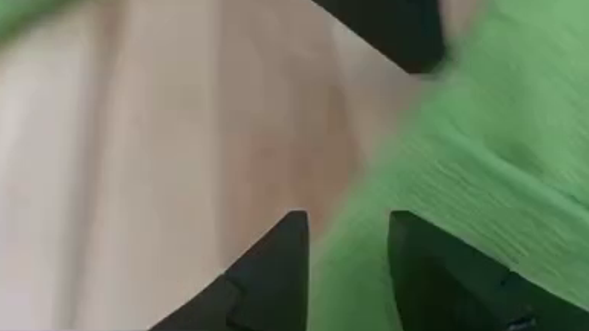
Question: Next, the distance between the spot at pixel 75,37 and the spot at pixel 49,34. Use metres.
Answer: 0.017

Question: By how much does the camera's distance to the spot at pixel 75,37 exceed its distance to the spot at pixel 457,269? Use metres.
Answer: 0.142

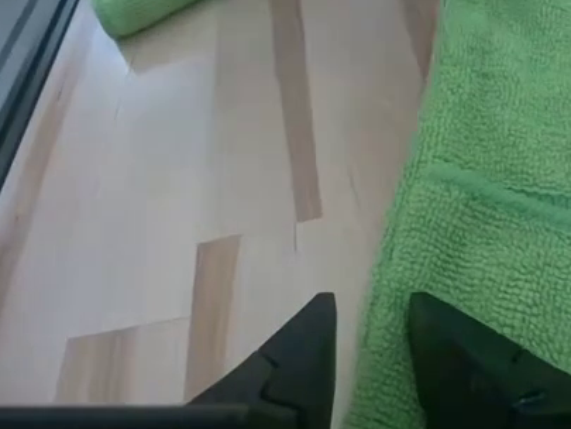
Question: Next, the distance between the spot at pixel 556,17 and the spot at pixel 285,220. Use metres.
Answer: 0.117

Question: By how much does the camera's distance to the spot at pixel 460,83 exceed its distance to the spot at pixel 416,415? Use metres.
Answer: 0.048

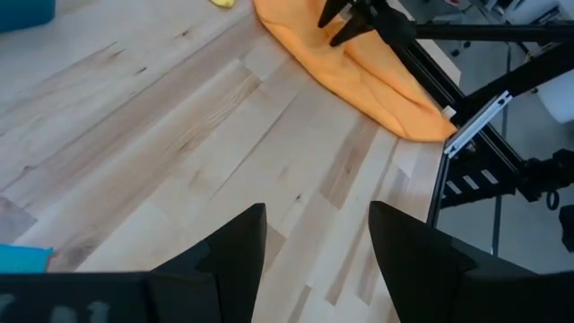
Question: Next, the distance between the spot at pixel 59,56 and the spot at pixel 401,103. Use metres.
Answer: 0.477

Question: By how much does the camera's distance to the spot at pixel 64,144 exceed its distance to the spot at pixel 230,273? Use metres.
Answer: 0.176

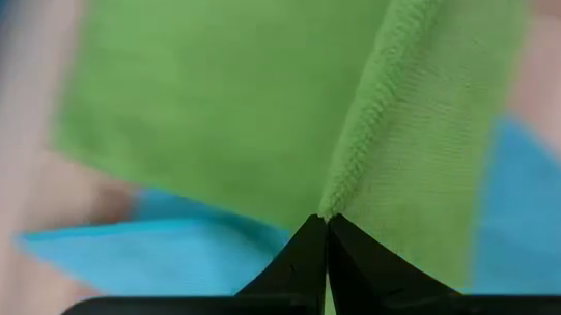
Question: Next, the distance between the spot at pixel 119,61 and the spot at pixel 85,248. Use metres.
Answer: 0.129

